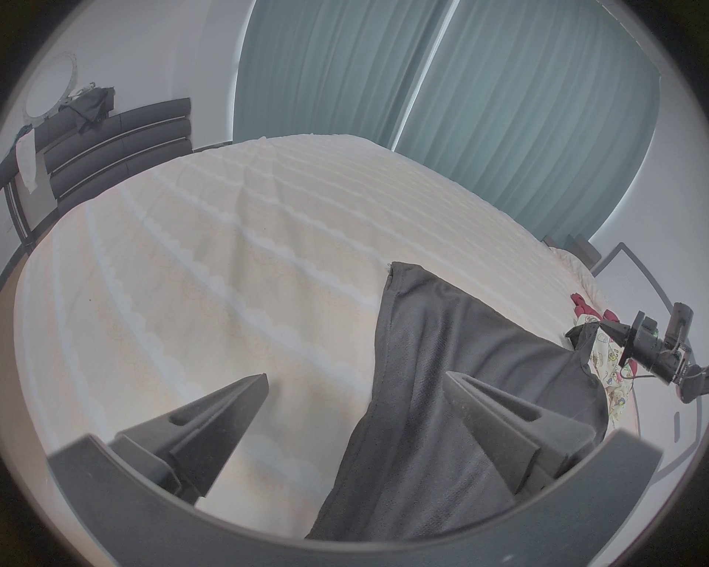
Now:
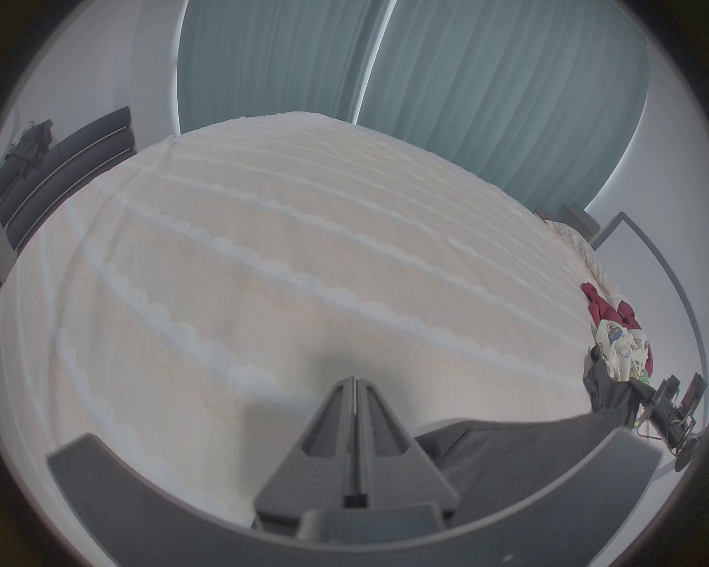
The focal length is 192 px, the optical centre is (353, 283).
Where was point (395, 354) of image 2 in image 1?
[443, 271]
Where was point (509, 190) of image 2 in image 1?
[520, 219]
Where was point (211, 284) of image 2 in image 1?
[360, 228]
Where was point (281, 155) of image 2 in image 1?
[361, 173]
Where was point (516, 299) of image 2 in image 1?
[505, 276]
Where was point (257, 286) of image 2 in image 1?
[382, 234]
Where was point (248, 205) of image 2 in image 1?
[360, 199]
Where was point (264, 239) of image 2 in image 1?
[377, 217]
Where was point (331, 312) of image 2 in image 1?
[415, 250]
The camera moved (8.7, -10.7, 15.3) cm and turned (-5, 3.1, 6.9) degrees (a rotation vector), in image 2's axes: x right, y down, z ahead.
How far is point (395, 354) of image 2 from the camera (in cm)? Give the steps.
Match in image 1: (443, 271)
Lens distortion: small
With the camera's turn undone = (443, 271) rotated by (5, -3.1, -6.9) degrees = (429, 245)
Disparity in y = 245 - 354 = -109 px
Pixels from centre = 245 - 283 = -38 px
Depth = (focal length * move down - pixels from centre * move ahead) / disparity = (192 * (-10.7) - (-38) * 15.3) / (-109) = (-2054.4 - (-581.4)) / (-109) = -1473 / (-109) = 13.5 cm
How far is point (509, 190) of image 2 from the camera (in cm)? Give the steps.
Match in image 1: (520, 219)
Lens distortion: too large to triangulate
Depth ~ 99.0 cm
